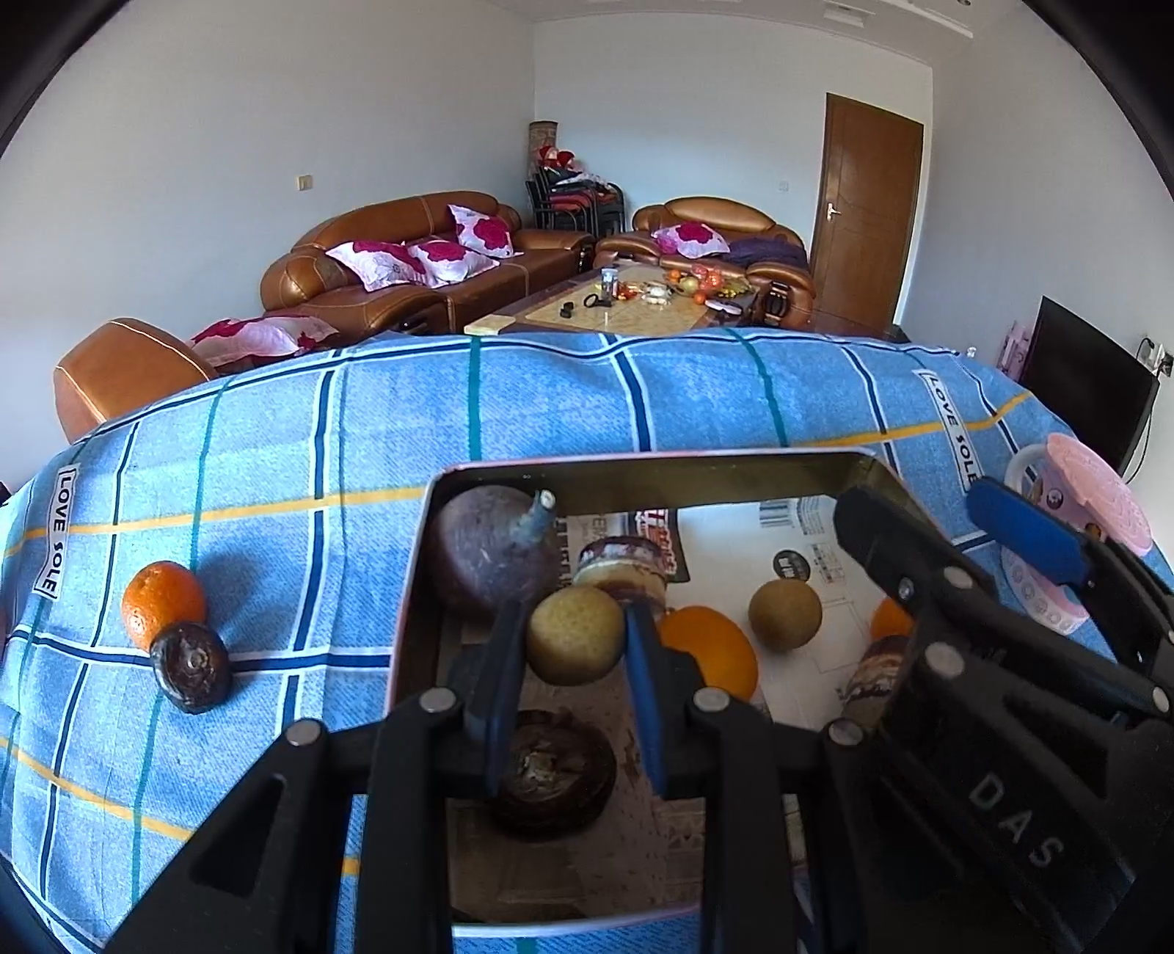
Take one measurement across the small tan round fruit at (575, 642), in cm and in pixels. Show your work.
True span ~ 2.5 cm
Edge pixels: (575, 585), (575, 685)
Span in pixels = 685 - 585 = 100 px
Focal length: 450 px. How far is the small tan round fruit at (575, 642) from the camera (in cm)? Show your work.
Depth = focal length * true span / span in pixels = 450 * 2.5 / 100 = 11.2 cm
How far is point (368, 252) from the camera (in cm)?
171.1
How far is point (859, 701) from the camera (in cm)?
11.2
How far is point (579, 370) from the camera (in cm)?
22.0
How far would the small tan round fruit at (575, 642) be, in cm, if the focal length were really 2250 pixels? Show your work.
Depth = focal length * true span / span in pixels = 2250 * 2.5 / 100 = 56.2 cm
